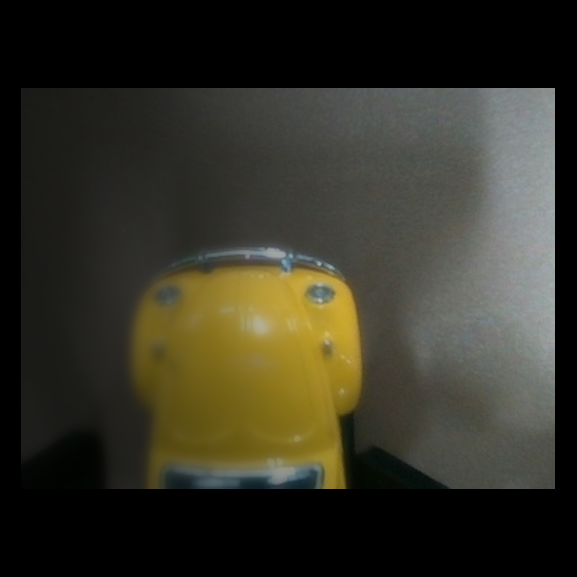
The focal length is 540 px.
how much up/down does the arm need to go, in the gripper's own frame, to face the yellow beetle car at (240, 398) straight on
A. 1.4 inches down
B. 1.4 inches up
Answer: B
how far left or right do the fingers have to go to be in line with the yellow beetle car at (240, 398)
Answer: 0.2 inches to the right
